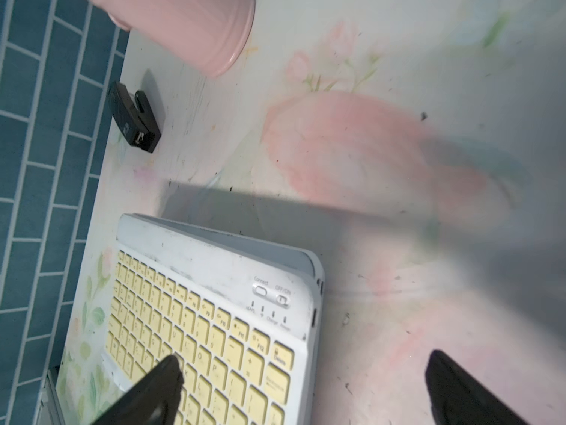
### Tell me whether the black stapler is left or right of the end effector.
Relative to the end effector, the black stapler falls on the left.

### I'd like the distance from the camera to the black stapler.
The camera's distance to the black stapler comes out to 12.1 inches.

